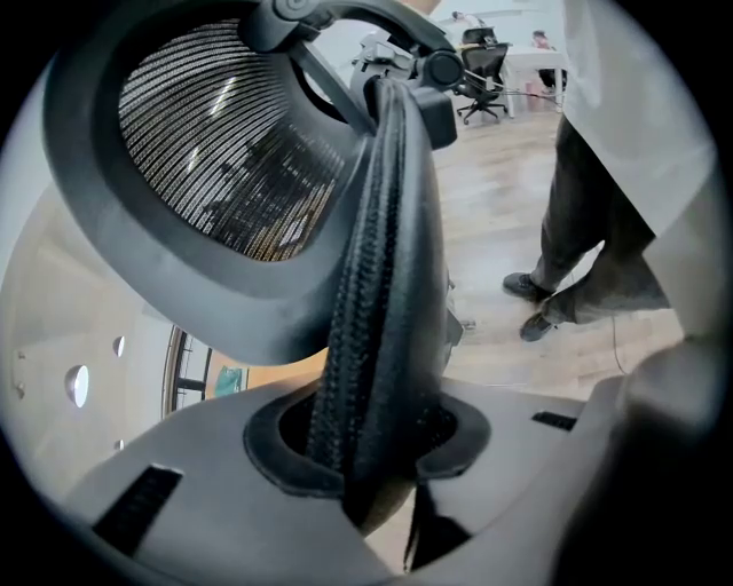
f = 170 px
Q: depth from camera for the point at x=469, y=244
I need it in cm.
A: 104.5 centimetres
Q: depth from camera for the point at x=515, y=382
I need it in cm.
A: 64.8 centimetres
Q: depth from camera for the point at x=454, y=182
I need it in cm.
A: 127.1 centimetres
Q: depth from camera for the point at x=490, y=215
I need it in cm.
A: 101.0 centimetres
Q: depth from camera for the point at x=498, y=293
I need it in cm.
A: 85.2 centimetres
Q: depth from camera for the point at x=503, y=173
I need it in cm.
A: 103.4 centimetres
